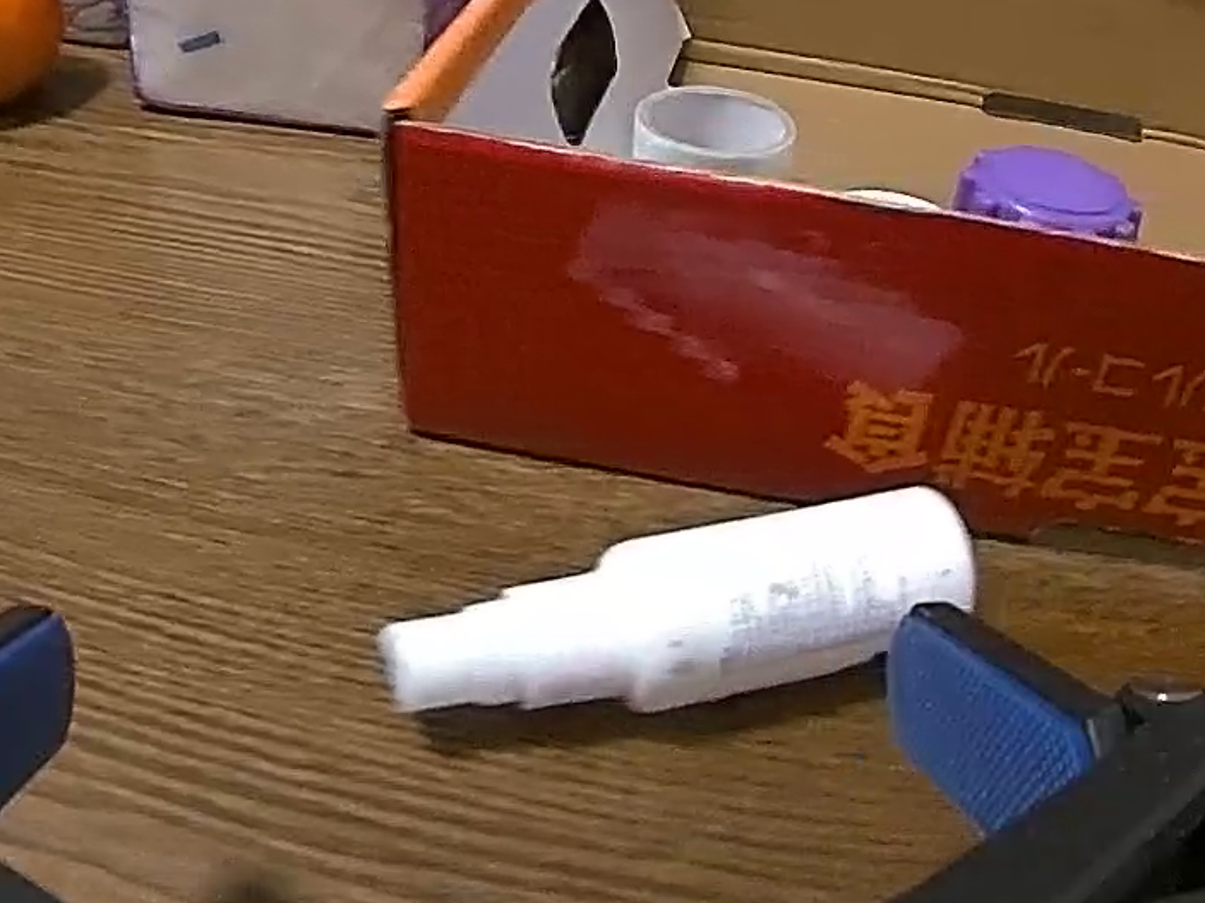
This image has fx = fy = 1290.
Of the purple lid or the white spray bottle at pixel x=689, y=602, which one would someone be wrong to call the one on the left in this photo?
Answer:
The purple lid.
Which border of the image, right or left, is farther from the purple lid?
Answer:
Left.
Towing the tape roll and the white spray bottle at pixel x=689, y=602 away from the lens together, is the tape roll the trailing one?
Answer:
No.
